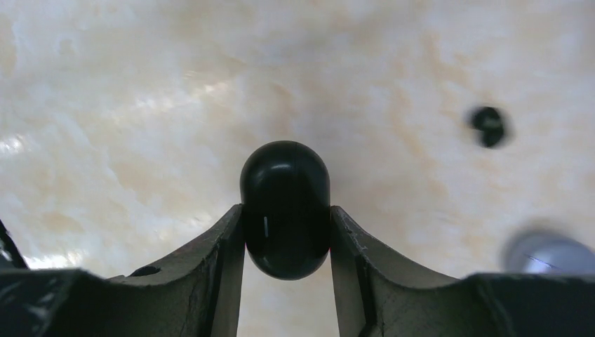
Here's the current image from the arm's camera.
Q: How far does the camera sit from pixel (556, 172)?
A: approximately 211 millimetres
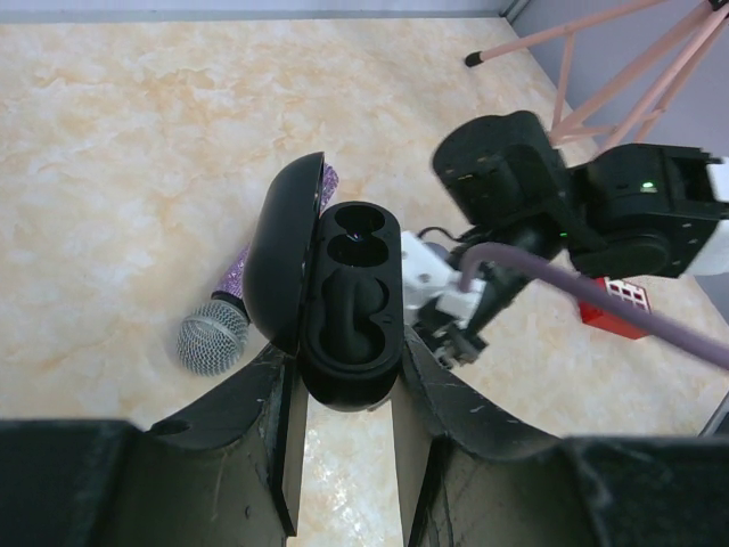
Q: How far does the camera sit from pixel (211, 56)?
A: approximately 526 millimetres
